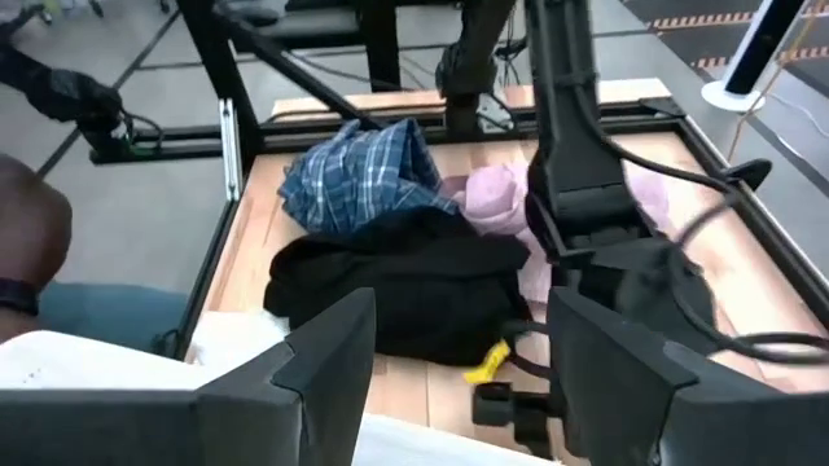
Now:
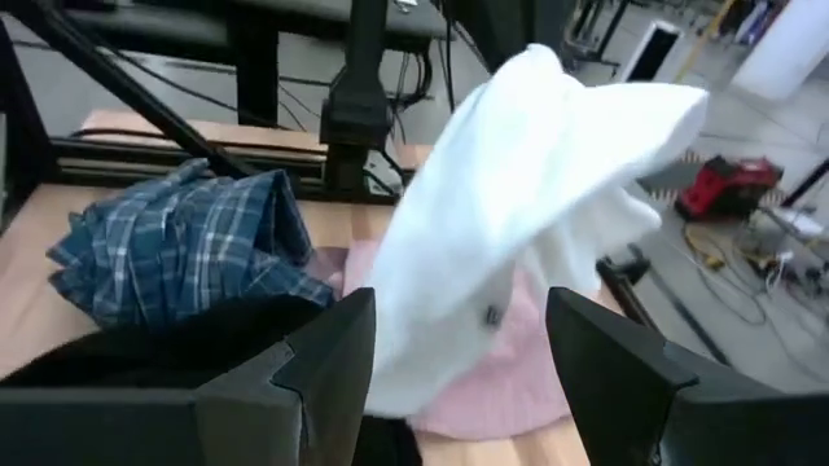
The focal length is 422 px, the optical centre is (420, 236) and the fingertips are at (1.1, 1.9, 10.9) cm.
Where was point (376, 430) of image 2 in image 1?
[494, 289]
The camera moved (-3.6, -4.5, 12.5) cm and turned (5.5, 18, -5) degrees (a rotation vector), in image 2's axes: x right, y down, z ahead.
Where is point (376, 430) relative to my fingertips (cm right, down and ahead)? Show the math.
Match in image 1: (494, 289)
Lens distortion: small
Without the rotation = (494, 289) rotated by (-5.5, -18, 5) degrees = (354, 331)
Parallax in y = 331 − 430 = -99 px
Pixels from centre = 331 − 236 = 95 px
Depth = (focal length × move down − pixels from centre × move ahead) / parallax = (422 × (-4.5) − 95 × 12.5) / (-99) = (-1899 − 1187.5) / (-99) = -3086.5 / (-99) = 31.2 cm
Right of the camera ≈ -3.3 cm
Down from the camera ≈ 14.5 cm
Offset = (right, down, depth) − fingertips = (-3.3, 14.5, 31.2) − (1.1, 1.9, 10.9) = (-4.4, 12.6, 20.3) cm
Would closing now pinch that exact spot? no
